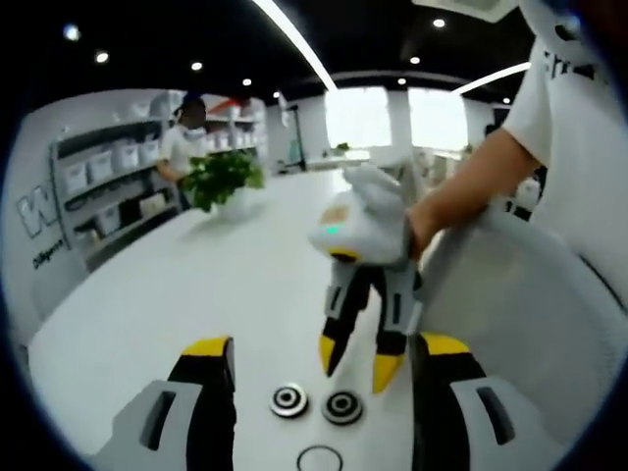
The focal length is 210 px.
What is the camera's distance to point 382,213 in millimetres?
141

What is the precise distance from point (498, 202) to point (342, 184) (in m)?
1.027

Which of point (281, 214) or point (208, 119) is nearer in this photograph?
point (281, 214)

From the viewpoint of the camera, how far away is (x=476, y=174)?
186mm

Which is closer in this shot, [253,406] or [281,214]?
[253,406]

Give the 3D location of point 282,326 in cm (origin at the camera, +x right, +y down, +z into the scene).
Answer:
(-5.9, 13.0, 29.5)

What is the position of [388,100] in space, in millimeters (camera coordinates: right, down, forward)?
(1569, -3270, 3884)

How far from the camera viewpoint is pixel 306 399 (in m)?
0.172

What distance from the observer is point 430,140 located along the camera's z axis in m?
4.012

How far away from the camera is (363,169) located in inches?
5.60

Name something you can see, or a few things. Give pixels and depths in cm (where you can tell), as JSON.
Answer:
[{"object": "standing person", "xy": [185, 137], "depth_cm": 123.9}, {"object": "loose black rubber ring", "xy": [320, 459]}]

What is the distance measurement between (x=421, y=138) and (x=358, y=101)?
1.709 m

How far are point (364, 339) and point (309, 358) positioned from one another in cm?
7.9

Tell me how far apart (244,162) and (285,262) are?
48.7cm

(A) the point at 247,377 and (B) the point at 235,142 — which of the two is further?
(B) the point at 235,142

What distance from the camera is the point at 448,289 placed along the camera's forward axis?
0.248 meters

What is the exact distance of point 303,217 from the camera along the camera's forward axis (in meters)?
0.729

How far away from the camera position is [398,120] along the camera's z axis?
13.199ft
